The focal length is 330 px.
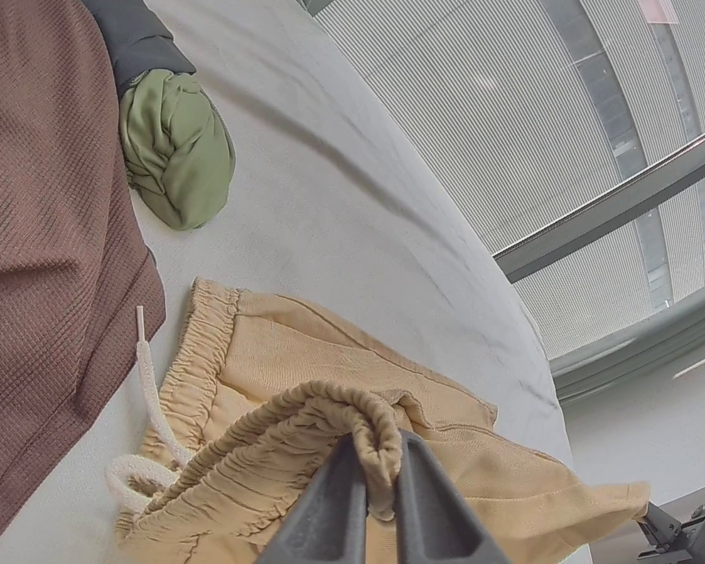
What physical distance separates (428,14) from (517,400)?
1200 mm

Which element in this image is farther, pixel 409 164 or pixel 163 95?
pixel 409 164

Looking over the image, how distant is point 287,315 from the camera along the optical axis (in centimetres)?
24.1

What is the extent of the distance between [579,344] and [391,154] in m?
1.61

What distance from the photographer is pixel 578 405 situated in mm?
1685

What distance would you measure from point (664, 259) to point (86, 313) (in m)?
1.95

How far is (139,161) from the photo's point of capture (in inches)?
7.67

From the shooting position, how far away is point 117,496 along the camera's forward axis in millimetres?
118

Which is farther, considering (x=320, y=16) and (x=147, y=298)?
(x=320, y=16)

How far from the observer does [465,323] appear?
597 millimetres

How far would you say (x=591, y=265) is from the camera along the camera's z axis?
1276 mm

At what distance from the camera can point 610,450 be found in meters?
1.42

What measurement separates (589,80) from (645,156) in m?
0.45

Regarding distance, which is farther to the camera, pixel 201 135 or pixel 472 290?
pixel 472 290

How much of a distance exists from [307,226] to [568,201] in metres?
1.35

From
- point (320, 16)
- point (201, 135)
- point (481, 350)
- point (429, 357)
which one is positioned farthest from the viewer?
point (320, 16)

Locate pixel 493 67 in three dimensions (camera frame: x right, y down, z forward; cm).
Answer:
(49.0, -75.7, 94.5)

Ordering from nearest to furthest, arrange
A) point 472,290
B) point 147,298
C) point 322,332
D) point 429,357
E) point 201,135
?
point 147,298 → point 201,135 → point 322,332 → point 429,357 → point 472,290

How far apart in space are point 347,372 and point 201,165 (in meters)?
0.20

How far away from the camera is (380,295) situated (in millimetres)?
399

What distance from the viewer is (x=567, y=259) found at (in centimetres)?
128.0

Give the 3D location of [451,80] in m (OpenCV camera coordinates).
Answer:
(0.347, -0.718, 0.999)

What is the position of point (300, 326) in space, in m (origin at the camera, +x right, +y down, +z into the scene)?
(-0.041, 0.035, 0.252)
